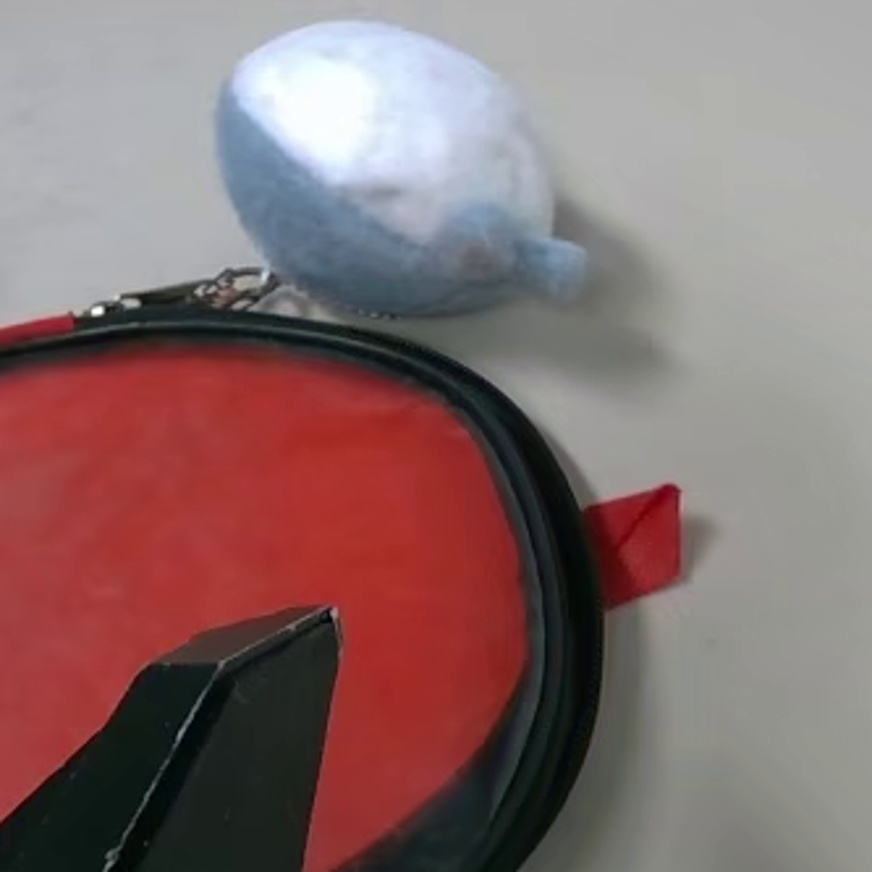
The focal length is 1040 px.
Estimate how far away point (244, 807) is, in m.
0.077
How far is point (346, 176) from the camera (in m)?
0.217
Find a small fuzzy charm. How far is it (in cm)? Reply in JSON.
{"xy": [378, 155], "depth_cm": 21.6}
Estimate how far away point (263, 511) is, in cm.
21.6
